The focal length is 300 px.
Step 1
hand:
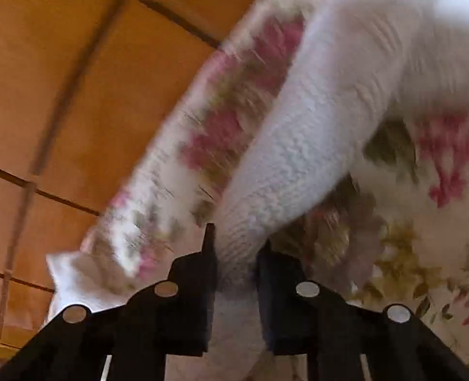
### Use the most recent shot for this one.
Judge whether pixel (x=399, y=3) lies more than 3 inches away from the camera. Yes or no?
Yes.

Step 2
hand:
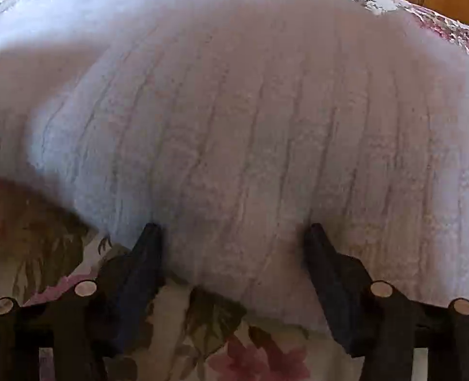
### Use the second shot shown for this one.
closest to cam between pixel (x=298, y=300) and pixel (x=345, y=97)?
pixel (x=298, y=300)

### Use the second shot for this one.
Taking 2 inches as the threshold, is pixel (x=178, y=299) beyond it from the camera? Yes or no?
Yes.

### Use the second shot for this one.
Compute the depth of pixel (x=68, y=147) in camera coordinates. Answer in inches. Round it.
4

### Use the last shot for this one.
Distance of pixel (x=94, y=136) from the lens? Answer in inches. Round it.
4

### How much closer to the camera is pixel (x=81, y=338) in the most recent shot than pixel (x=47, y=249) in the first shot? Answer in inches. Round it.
21

